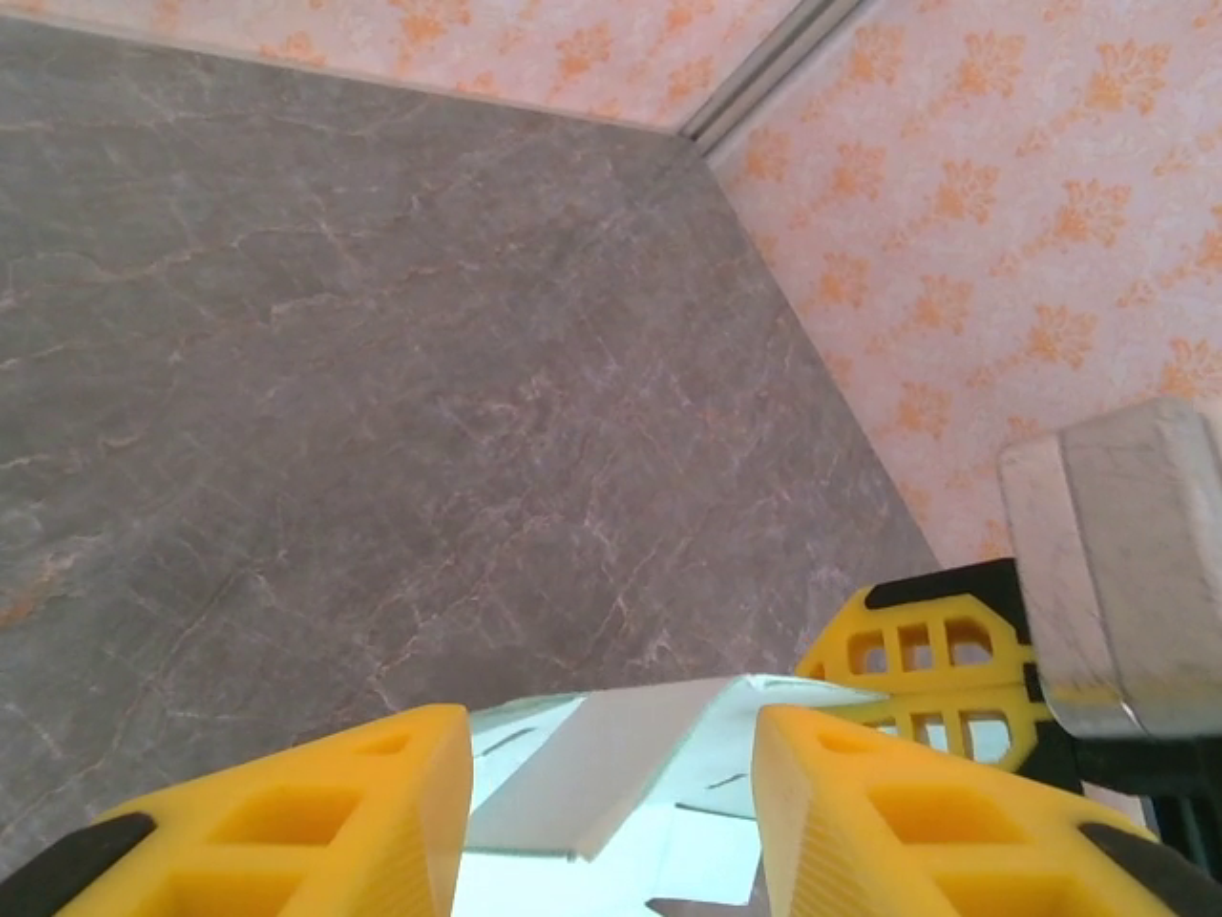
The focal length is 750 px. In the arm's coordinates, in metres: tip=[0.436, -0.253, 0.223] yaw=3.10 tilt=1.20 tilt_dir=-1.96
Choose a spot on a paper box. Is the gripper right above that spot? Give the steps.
Paper box: at (611, 755)
Where the gripper would land: (176, 882)
Gap right in the picture ≈ 0.018 m
Gap up in the picture ≈ 0.005 m
Picture right, in the arm's axes = (cos(yaw), sin(yaw)) = (cos(3.10), sin(3.10)) = (-0.999, 0.042)
Picture up, in the arm's axes = (-sin(yaw), cos(yaw)) = (-0.042, -0.999)
Move = gap right × picture right + gap up × picture up = 0.018 × (-0.999, 0.042) + 0.005 × (-0.042, -0.999) = (-0.018, -0.004) m
New position = tip + move = (0.436, -0.253) + (-0.018, -0.004) = (0.418, -0.257) m
Distance to move = √((-0.018)² + (-0.004)²) = 0.018 m
Lined up (within 0.02 m)? 0.018 < 0.02, so yes
